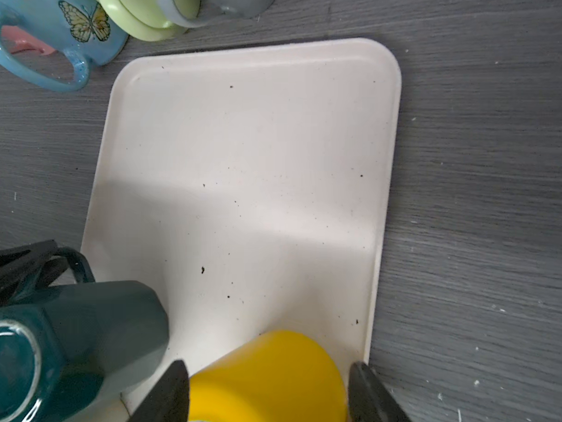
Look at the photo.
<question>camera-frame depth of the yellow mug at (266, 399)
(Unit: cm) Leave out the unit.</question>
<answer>13.8</answer>
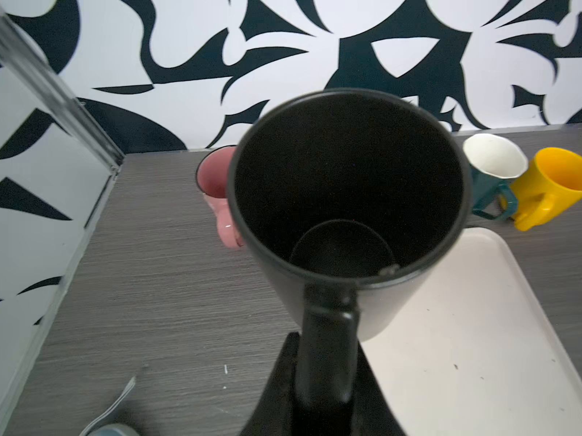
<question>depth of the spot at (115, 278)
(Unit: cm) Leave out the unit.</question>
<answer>40.6</answer>
